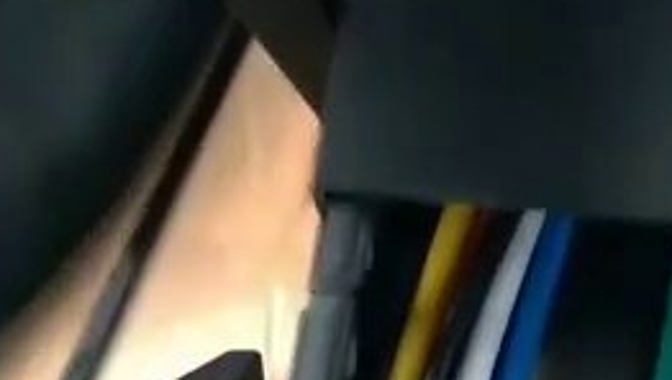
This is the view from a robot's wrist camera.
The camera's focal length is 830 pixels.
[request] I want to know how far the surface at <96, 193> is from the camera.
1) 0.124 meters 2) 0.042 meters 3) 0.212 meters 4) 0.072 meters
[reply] 1
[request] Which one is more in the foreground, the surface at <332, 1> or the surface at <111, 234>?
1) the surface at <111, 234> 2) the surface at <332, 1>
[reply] 2
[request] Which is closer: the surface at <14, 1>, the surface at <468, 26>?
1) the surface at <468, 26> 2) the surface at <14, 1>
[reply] 1
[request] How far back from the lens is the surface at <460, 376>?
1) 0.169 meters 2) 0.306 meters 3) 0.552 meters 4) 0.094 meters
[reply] 4
